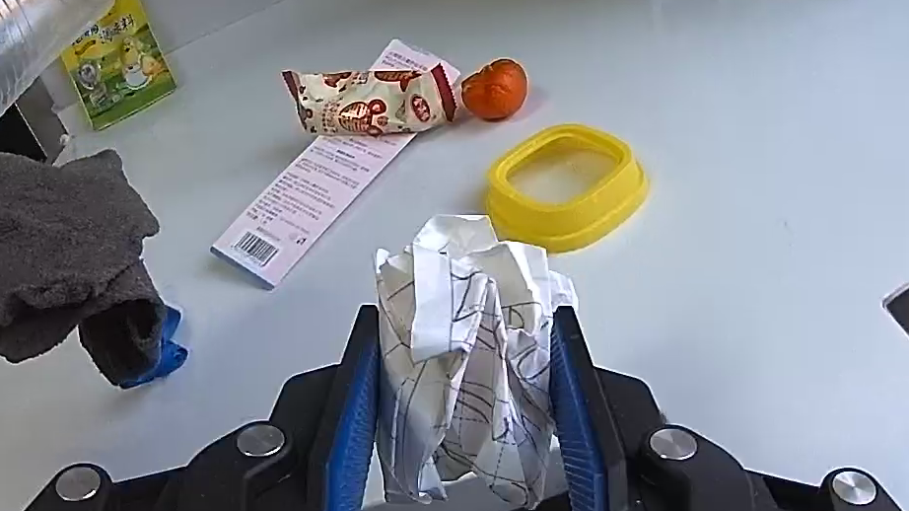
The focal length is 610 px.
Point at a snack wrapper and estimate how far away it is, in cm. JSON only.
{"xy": [374, 104], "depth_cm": 36.3}
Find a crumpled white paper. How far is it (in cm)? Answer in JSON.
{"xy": [472, 355], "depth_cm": 10.2}
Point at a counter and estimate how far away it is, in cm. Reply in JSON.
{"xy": [807, 158], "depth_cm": 25.8}
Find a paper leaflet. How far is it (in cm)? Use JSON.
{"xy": [324, 197], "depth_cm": 33.6}
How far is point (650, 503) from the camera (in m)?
0.07
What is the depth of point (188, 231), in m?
0.37
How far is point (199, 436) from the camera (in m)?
0.23
